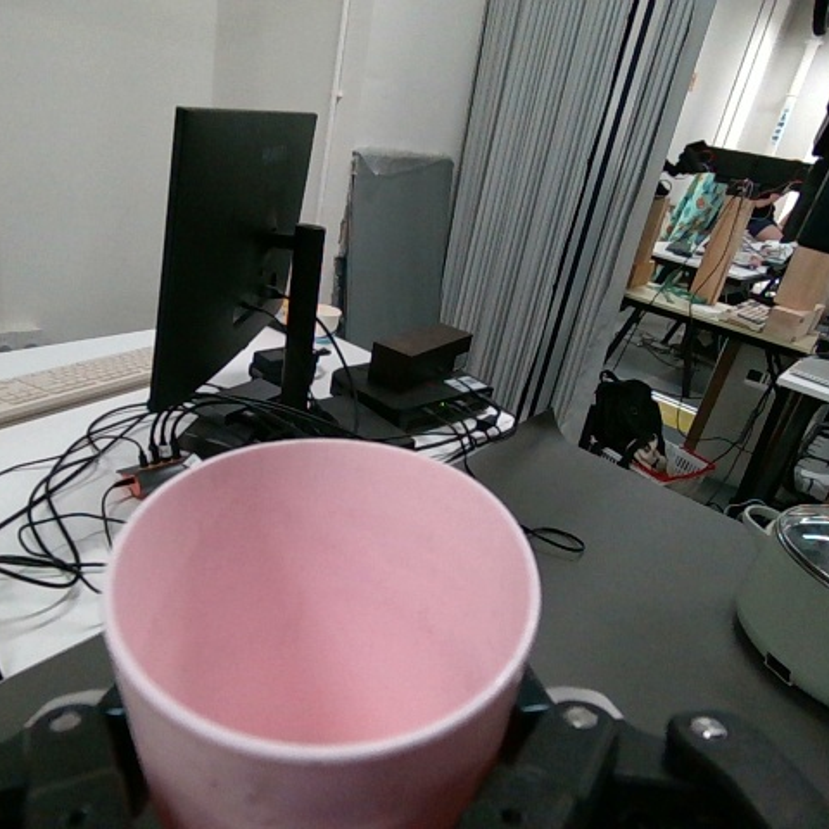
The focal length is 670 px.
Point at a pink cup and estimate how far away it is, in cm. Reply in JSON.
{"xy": [323, 603], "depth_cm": 15.4}
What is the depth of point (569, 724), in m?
0.110
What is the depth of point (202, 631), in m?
0.139
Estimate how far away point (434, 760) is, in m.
0.094
